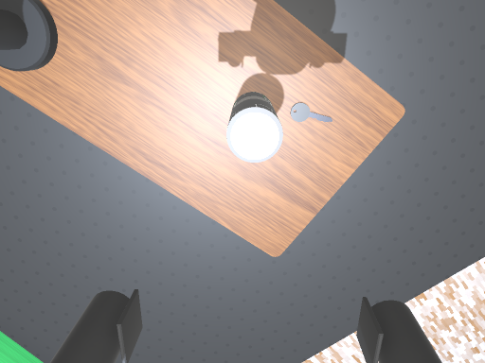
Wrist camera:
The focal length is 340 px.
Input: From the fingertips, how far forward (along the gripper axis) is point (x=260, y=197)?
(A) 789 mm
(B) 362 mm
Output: B
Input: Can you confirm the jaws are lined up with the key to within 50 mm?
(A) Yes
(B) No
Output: B
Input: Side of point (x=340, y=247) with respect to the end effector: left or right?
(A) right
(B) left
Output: A
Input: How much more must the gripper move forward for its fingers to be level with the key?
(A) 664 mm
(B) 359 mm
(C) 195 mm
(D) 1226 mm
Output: B
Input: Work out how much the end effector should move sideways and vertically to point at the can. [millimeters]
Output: 1 mm to the right; 9 mm up
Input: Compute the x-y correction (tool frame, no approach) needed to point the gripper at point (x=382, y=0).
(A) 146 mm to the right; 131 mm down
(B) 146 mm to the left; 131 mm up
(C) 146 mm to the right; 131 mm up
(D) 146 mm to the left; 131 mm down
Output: C
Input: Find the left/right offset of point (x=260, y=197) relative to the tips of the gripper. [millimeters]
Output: 10 mm to the right
